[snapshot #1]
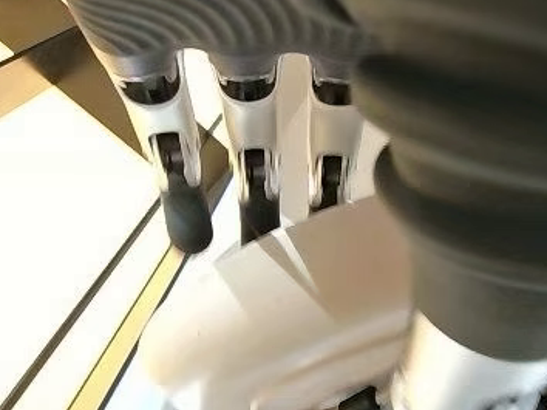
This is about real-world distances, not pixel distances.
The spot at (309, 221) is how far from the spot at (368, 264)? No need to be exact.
approximately 2 centimetres
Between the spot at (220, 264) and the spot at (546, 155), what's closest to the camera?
the spot at (546, 155)
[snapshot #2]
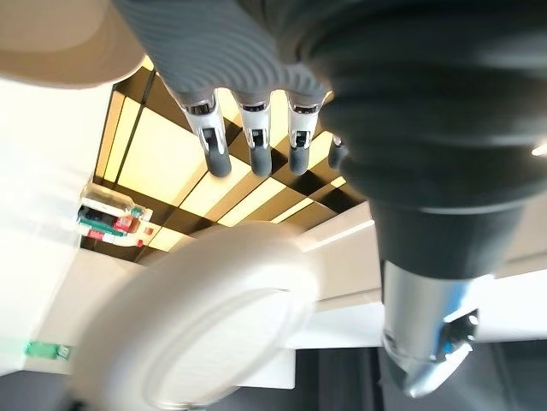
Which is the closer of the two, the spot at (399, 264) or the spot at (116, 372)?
the spot at (399, 264)
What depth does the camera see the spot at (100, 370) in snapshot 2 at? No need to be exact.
approximately 16 centimetres
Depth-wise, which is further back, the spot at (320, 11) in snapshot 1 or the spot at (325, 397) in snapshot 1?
the spot at (325, 397) in snapshot 1
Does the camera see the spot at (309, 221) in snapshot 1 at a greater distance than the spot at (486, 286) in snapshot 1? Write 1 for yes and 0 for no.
1
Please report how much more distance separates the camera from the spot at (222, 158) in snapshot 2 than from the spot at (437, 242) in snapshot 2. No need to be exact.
approximately 9 centimetres
